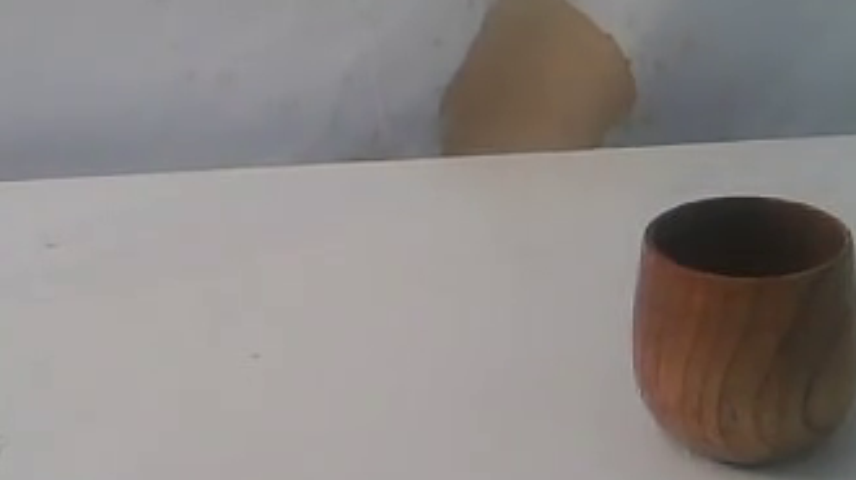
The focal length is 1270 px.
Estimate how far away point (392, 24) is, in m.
0.757
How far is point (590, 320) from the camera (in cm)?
55.7
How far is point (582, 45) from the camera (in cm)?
74.7
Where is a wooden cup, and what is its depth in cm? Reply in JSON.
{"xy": [748, 307], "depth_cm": 41.3}
